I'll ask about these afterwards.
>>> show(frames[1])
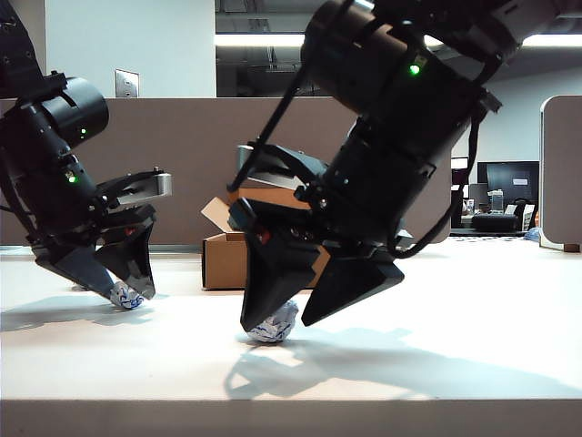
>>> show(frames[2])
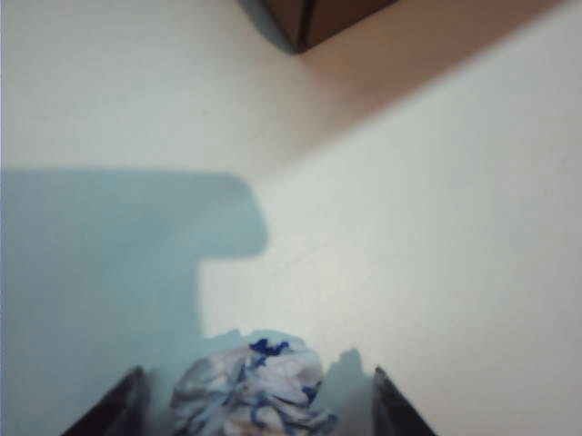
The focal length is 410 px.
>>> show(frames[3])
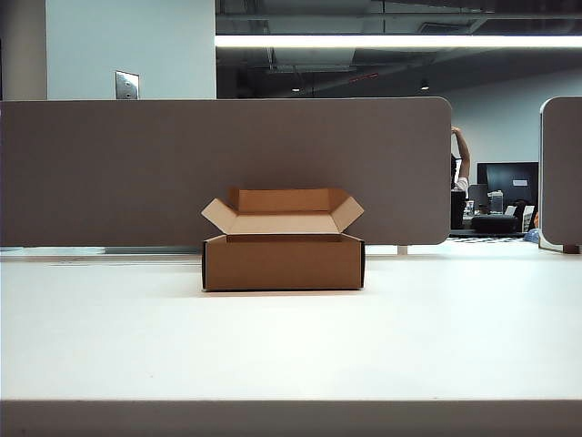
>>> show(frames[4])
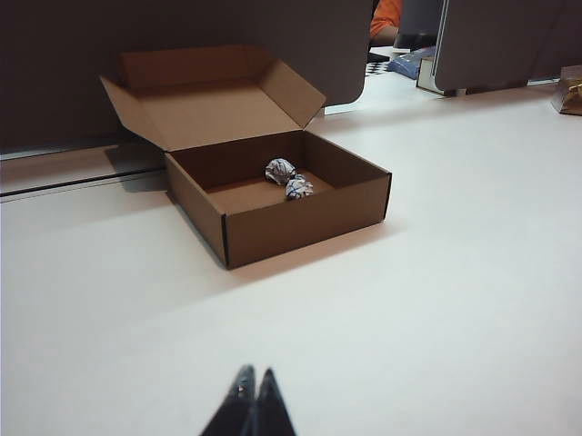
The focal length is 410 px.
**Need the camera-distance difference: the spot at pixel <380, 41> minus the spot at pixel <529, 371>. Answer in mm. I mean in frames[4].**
1313 mm

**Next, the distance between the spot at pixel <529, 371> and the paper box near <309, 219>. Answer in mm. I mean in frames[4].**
229 mm

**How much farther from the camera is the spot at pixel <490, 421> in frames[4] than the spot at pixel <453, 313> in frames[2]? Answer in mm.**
146 mm

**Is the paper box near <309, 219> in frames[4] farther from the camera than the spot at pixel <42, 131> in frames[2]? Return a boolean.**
true

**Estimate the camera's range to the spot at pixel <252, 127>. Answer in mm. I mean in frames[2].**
123 mm

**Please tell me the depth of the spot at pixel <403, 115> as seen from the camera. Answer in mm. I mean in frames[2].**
130 mm

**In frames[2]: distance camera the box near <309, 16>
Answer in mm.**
108 mm

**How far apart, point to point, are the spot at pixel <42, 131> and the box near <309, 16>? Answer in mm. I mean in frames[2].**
79 mm

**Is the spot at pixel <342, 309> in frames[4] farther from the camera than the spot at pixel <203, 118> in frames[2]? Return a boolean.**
true

